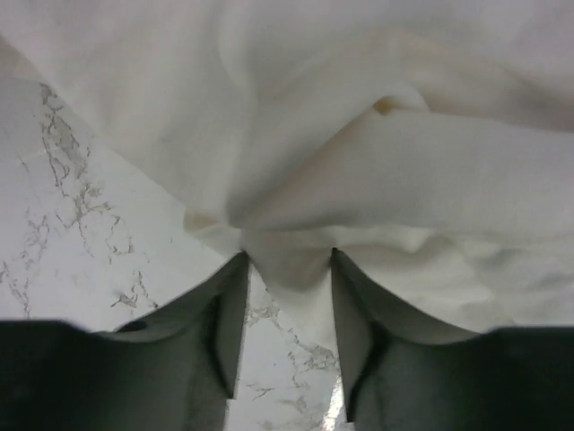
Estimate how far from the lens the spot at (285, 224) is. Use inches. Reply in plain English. Maybe 4.9 inches.
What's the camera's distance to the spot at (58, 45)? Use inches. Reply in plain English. It's roughly 4.4 inches from the lens.
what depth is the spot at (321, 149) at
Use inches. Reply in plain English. About 4.5 inches from the camera.
